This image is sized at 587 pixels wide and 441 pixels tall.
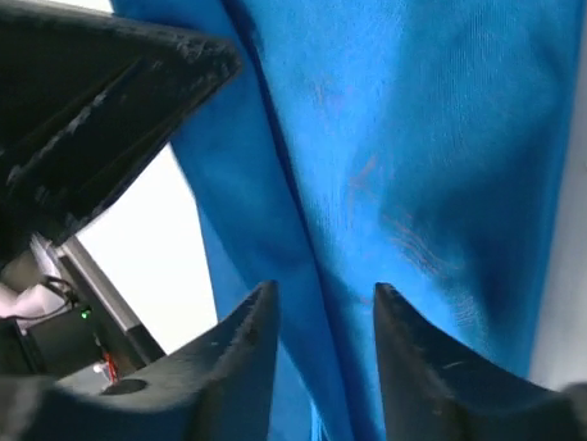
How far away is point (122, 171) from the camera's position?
0.517 feet

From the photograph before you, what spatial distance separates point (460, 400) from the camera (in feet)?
0.196

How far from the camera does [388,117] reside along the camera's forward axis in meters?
0.153

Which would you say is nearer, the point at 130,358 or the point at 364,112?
the point at 364,112

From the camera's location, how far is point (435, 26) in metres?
0.132

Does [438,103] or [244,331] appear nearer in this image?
[244,331]

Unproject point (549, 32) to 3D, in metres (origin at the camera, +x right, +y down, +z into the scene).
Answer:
(0.061, -0.045, 0.113)

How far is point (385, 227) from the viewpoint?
6.62 inches

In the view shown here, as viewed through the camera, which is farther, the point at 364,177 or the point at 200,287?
the point at 200,287

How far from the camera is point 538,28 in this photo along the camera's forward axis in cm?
11.5

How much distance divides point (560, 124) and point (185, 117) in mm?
117

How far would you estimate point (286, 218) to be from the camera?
0.192 m

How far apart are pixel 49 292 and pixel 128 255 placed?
23.8 cm

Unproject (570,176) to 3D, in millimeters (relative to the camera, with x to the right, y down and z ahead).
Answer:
(72, -12, 122)

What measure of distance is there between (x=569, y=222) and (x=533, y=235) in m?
0.010

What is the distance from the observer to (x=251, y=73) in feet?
0.611

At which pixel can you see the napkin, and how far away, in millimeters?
(427, 113), 143 millimeters

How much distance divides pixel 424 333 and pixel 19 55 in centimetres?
12.6
